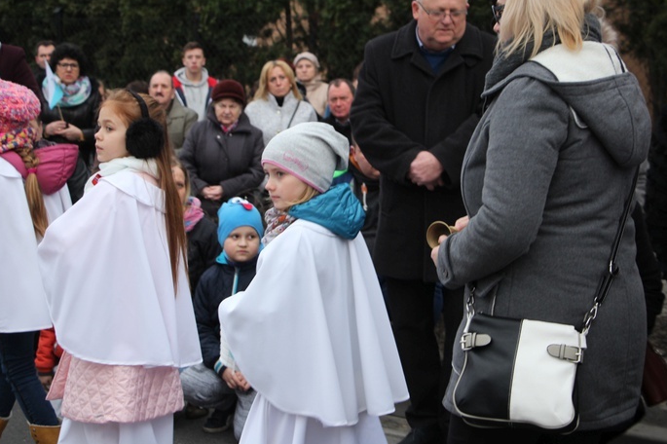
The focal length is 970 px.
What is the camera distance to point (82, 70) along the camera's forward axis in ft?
25.6

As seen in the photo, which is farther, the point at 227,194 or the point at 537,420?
the point at 227,194

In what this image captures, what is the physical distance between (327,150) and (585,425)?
1.43 m

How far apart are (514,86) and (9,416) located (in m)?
3.21

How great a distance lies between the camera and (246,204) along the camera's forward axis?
5309 millimetres

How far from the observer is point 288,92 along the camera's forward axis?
8.11 metres

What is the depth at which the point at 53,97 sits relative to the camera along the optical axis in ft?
23.4

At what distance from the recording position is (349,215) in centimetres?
350

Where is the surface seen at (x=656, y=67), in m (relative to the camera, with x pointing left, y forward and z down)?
(-2.77, 8.35, -1.32)

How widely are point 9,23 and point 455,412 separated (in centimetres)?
1017

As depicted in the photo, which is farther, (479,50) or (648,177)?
(479,50)

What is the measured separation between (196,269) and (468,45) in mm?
2429

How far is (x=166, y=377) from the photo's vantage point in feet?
13.3

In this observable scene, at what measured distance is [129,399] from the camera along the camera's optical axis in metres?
3.86

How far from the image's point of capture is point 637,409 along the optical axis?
315 centimetres

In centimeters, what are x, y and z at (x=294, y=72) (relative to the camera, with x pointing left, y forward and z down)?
(36, 908, -140)

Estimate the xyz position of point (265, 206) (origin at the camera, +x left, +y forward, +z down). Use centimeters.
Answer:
(52, 736, -11)

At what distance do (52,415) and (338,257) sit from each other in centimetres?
185

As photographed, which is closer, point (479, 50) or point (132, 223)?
point (132, 223)

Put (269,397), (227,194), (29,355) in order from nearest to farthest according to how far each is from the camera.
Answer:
(269,397) < (29,355) < (227,194)

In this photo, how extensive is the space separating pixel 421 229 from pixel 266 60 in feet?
18.2

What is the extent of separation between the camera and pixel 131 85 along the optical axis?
805 centimetres

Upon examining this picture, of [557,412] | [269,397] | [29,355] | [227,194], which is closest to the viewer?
[557,412]
